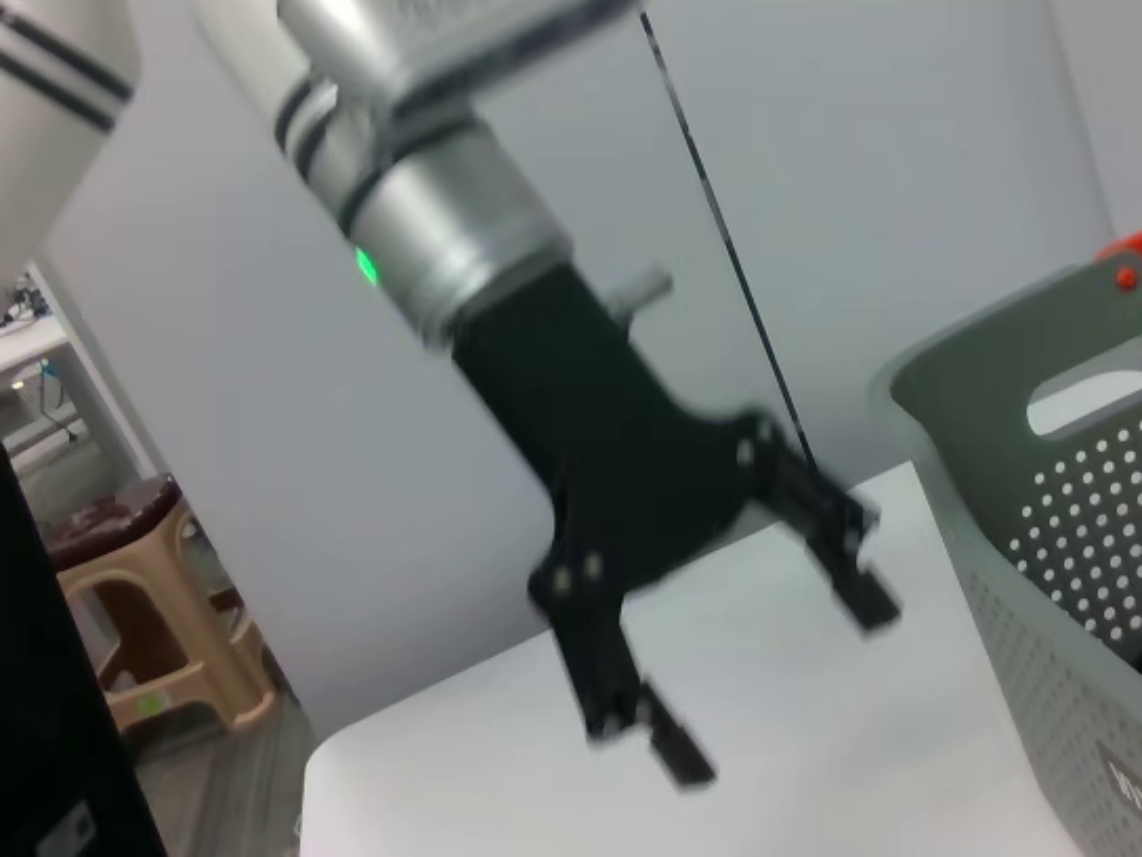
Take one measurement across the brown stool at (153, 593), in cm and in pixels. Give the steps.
Actual size ~ 41.4 cm
Opposite edges: (115, 497), (196, 700)
Apparent size = sqrt((196 - 115)**2 + (700 - 497)**2) = 219 px
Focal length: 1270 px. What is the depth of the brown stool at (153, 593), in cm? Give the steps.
Distance from the camera = focal length * actual size / apparent size = 1270 * 41.4 / 219 = 240.1 cm
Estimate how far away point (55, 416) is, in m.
4.08
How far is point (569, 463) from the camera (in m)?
0.40
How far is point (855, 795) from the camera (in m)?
0.57
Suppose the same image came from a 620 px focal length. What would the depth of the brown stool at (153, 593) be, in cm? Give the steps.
Distance from the camera = focal length * actual size / apparent size = 620 * 41.4 / 219 = 117.2 cm
